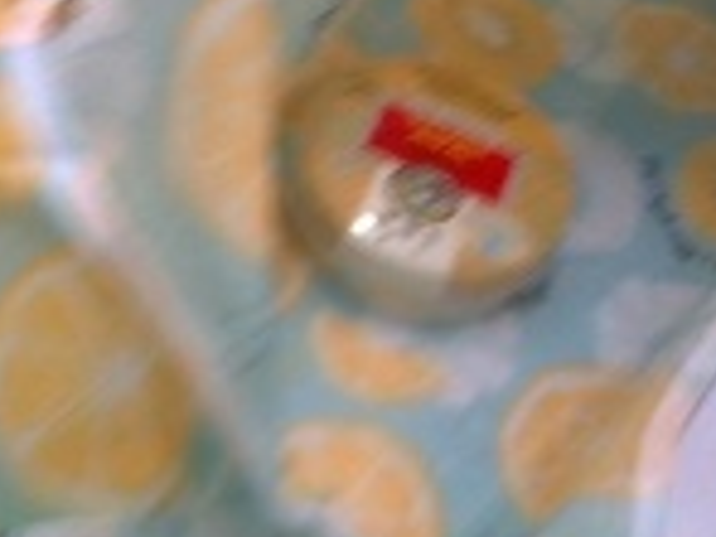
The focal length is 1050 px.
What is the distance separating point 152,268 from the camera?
17.9 cm

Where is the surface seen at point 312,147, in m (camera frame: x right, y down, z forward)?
(-0.011, -0.029, 0.258)

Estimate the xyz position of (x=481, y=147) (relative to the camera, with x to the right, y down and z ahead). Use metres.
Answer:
(0.031, -0.030, 0.270)

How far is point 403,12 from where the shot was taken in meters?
0.327

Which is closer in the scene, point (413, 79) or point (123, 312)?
point (123, 312)

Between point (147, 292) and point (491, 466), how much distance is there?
0.102m

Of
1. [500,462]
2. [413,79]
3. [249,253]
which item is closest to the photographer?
[249,253]

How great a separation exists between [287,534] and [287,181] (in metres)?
0.098

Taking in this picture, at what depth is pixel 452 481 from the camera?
240 mm

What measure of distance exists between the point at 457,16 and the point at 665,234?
0.307 ft

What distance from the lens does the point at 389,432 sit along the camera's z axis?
24.3cm

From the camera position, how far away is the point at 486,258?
0.250 metres

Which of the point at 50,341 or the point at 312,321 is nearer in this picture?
the point at 50,341

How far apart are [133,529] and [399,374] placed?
8.5cm

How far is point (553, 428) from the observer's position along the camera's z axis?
25.5cm

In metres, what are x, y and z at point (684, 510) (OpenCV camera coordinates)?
(0.079, 0.059, 0.249)

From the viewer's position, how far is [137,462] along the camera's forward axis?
190mm

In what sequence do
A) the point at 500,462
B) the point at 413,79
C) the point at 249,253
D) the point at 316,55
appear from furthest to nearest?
1. the point at 316,55
2. the point at 413,79
3. the point at 500,462
4. the point at 249,253

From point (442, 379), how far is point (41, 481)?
0.341ft

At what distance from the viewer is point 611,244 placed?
0.954ft

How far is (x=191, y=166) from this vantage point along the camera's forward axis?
0.184 metres

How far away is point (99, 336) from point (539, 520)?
0.367 feet

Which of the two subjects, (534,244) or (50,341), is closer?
(50,341)
